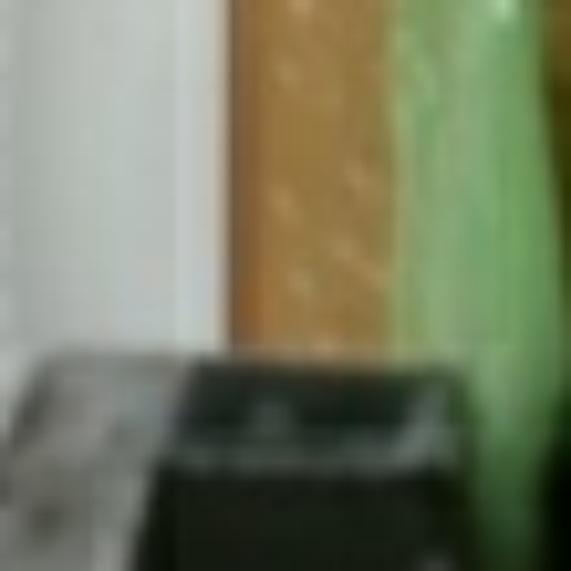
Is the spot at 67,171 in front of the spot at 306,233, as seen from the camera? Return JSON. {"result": false}
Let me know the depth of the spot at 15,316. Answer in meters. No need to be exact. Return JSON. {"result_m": 0.19}
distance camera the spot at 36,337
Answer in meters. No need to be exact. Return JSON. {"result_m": 0.19}
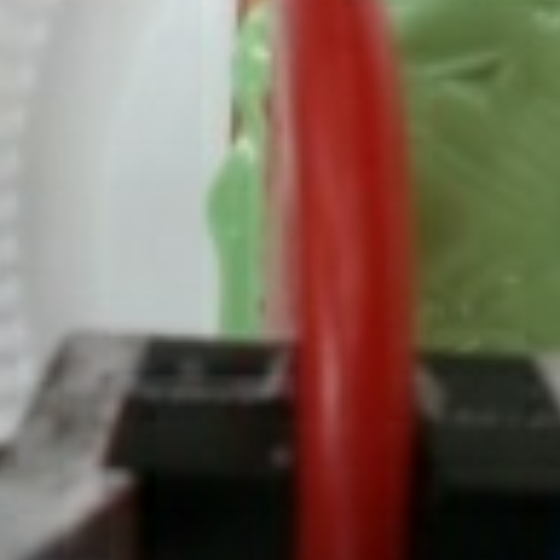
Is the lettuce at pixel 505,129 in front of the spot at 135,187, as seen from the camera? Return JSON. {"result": true}
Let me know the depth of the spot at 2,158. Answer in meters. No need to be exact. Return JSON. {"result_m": 0.15}
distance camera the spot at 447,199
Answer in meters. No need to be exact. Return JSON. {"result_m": 0.10}
